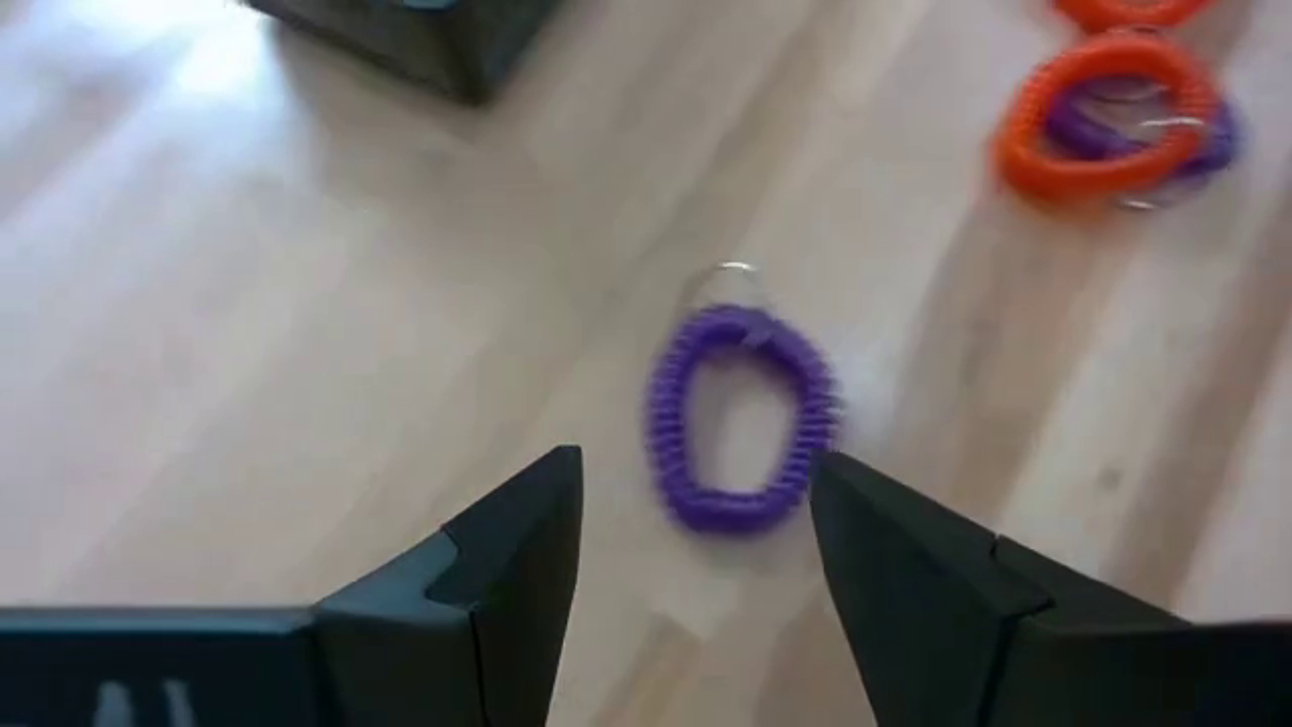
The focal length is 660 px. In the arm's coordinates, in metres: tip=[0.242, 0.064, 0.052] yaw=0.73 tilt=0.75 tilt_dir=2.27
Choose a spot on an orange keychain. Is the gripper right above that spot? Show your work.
Orange keychain: pixel (1119, 53)
Where the gripper would land: (690, 531)
Gap right in the picture ≈ 0.125 m
Gap up in the picture ≈ 0.129 m
Picture right, in the arm's axes = (cos(yaw), sin(yaw)) = (cos(0.73), sin(0.73)) = (0.745, 0.667)
Picture up, in the arm's axes = (-sin(yaw), cos(yaw)) = (-0.667, 0.745)
Move = gap right × picture right + gap up × picture up = 0.125 × (0.745, 0.667) + 0.129 × (-0.667, 0.745) = (0.007, 0.179) m
Target = tip + move = (0.242, 0.064) + (0.007, 0.179) = (0.249, 0.243) m
Distance to move = √(0.007² + 0.179²) = 0.179 m
Lined up (within 0.02 m)? 0.179 ≥ 0.02, so no
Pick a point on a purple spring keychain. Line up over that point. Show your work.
Purple spring keychain: pixel (741, 330)
Where the gripper would land: (690, 531)
Gap right in the picture ≈ 0.014 m
Gap up in the picture ≈ 0.049 m
Picture right, in the arm's axes = (cos(yaw), sin(yaw)) = (cos(0.73), sin(0.73)) = (0.745, 0.667)
Picture up, in the arm's axes = (-sin(yaw), cos(yaw)) = (-0.667, 0.745)
Move = gap right × picture right + gap up × picture up = 0.014 × (0.745, 0.667) + 0.049 × (-0.667, 0.745) = (-0.022, 0.046) m
Target = tip + move = (0.242, 0.064) + (-0.022, 0.046) = (0.220, 0.110) m
Distance to move = √((-0.022)² + 0.046²) = 0.051 m
Lined up to begin with (within 0.02 m)? 0.051 ≥ 0.02, so no
